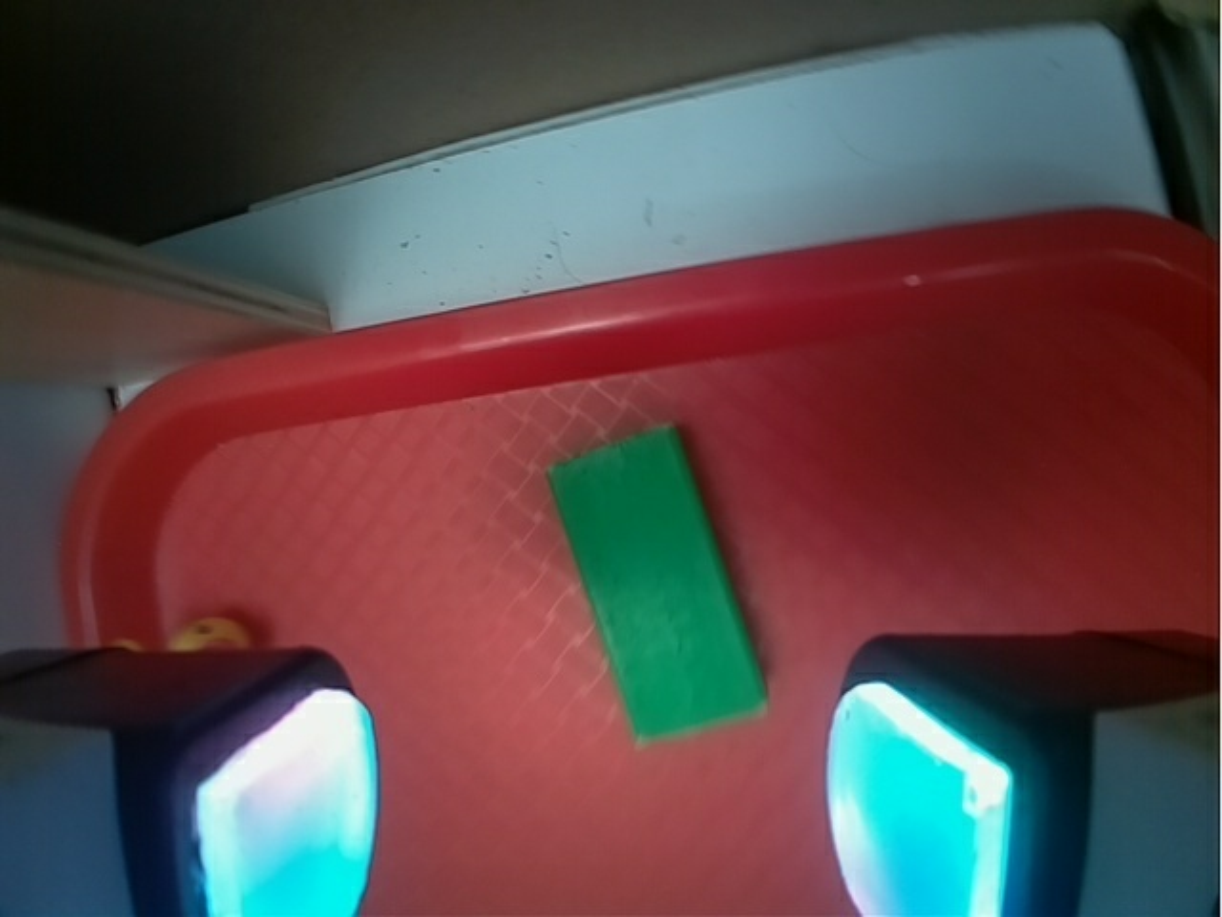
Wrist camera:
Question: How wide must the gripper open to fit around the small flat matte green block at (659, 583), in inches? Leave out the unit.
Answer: 1.2

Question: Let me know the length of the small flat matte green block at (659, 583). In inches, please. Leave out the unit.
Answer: 2.6

